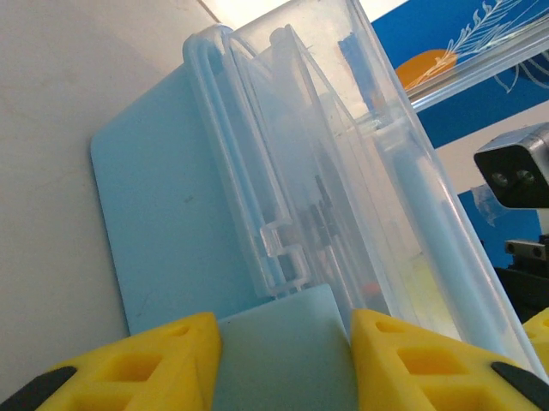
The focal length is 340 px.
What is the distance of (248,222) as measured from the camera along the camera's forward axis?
0.350 feet

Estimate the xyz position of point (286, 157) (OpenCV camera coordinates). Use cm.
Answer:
(0.4, -1.6, 11.5)

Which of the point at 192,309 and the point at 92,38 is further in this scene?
the point at 92,38

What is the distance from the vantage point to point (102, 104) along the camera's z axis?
0.559 feet

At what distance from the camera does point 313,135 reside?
0.381ft

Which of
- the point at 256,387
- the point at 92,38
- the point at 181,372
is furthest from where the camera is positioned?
the point at 92,38

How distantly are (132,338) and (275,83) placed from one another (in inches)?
3.66

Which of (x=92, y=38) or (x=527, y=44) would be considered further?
(x=527, y=44)

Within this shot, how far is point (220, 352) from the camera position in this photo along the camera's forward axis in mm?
93

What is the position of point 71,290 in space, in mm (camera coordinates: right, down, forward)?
(-72, 30, 118)

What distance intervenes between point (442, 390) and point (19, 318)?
114 mm

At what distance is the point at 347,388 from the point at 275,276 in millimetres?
34

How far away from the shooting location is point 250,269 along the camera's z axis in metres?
0.102

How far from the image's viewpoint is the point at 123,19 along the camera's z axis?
22.2 centimetres

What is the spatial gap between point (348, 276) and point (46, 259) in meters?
0.102

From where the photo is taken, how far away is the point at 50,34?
0.517 feet

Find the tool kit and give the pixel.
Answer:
(330,188)

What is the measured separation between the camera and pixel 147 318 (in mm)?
125
